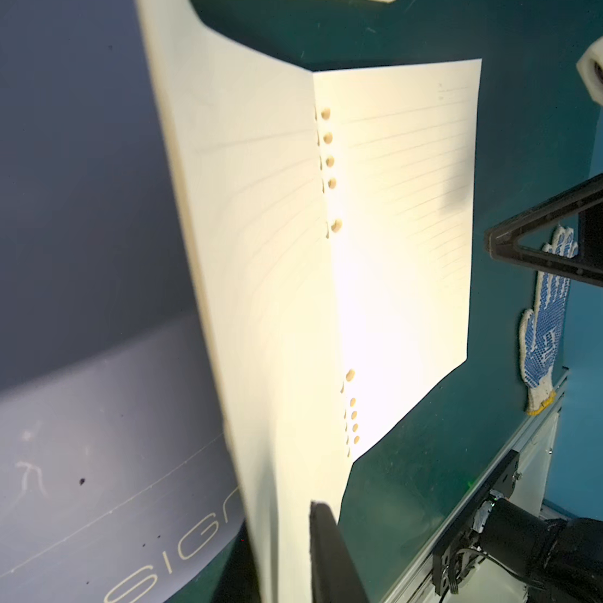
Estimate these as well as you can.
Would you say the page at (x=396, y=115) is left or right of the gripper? Right.
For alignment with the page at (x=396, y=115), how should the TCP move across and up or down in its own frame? Go 2.3 in to the right and 3.2 in up.
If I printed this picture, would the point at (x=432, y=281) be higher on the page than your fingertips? Yes.
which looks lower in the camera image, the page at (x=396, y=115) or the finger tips The finger tips are lower in the camera image.
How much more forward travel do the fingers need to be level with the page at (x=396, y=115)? About 6.1 in, forward only.
